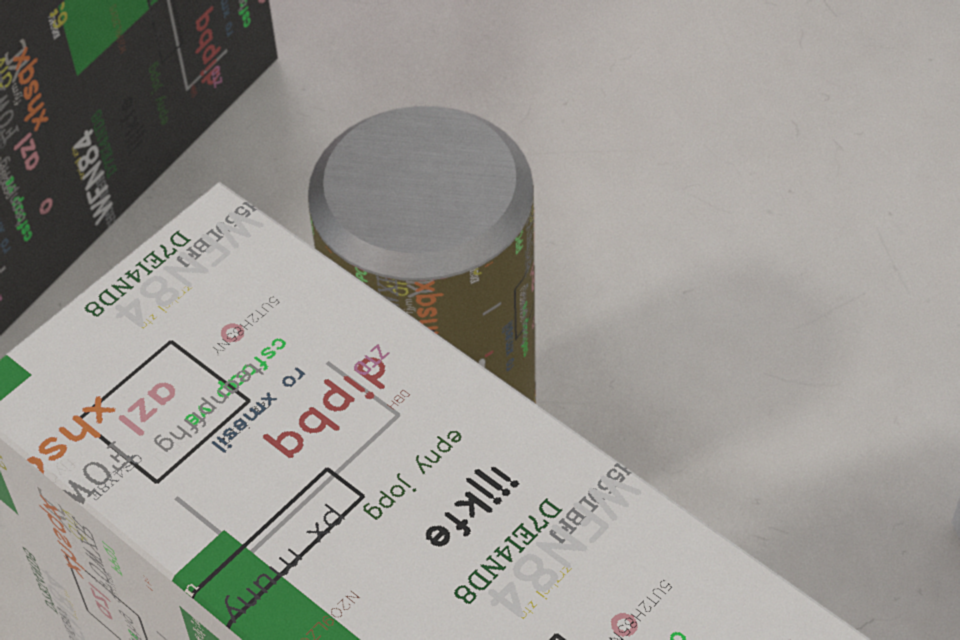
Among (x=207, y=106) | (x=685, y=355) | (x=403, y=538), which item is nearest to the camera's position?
(x=403, y=538)

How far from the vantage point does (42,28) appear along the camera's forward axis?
0.55 metres

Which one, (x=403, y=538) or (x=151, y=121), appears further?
(x=151, y=121)

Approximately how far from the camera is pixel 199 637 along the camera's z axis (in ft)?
1.03

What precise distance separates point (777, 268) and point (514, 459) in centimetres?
31.2

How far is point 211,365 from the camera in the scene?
32.8 cm

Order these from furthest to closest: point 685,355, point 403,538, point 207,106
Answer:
point 207,106 → point 685,355 → point 403,538

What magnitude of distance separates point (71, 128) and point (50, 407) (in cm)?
27.7

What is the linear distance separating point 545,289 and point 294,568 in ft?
1.03

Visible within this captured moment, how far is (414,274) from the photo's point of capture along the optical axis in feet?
1.47

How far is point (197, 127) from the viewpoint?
2.122 ft

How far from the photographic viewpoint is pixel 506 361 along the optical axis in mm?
489

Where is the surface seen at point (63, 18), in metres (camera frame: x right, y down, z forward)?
(-0.118, -0.085, 0.560)

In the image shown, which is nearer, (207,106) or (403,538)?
(403,538)

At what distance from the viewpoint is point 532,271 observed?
0.48 metres

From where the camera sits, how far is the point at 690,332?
1.965ft

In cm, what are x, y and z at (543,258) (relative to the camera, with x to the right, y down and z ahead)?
(2.0, -1.9, 61.7)

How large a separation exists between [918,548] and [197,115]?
26.6cm

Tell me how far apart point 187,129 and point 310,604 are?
0.36 m

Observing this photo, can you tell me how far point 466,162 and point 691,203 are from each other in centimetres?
17.9

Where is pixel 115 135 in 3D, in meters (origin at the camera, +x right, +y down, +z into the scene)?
(-0.112, -0.057, 0.608)

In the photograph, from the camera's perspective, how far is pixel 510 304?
473 millimetres
